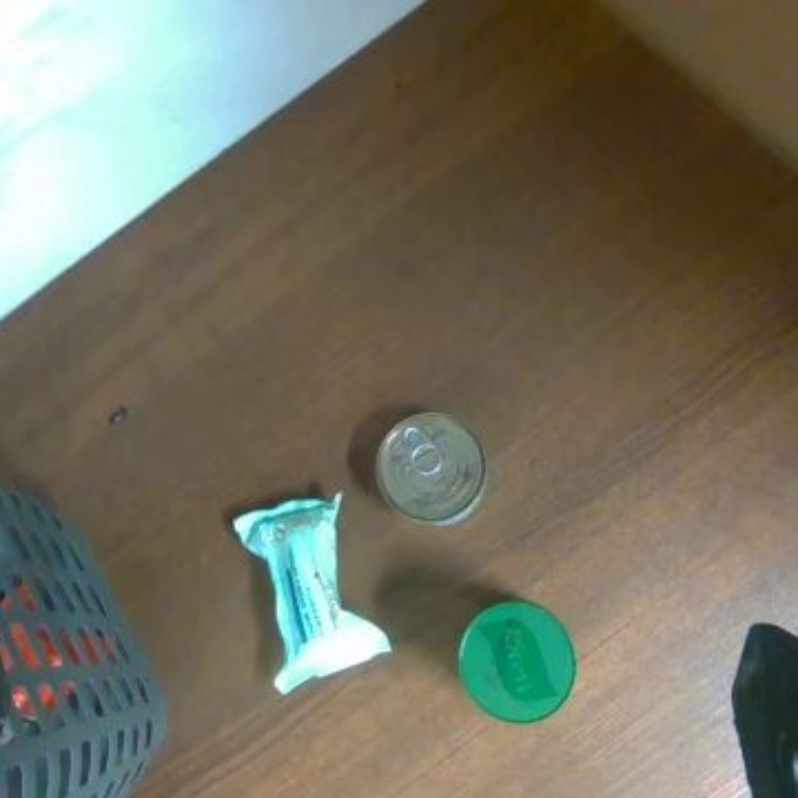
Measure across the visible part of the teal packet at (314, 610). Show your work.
Actual size ~ 11.5 cm
Edge pixels: (280, 506), (334, 670)
Size in the image = sqrt((334 - 280)**2 + (670 - 506)**2) = 173 px
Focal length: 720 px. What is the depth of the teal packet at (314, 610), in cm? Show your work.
Distance from the camera = focal length * actual size / size in the image = 720 * 11.5 / 173 = 47.9 cm
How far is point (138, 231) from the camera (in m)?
0.624
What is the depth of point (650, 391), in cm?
51.2
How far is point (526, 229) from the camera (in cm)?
56.2
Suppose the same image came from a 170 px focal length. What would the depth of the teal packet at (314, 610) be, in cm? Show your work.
Distance from the camera = focal length * actual size / size in the image = 170 * 11.5 / 173 = 11.3 cm
